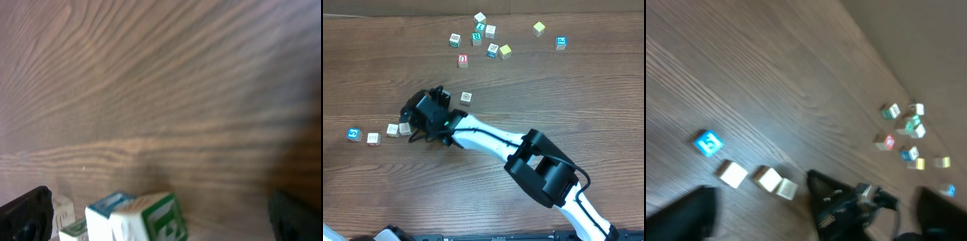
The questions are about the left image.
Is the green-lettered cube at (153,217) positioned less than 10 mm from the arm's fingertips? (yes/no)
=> no
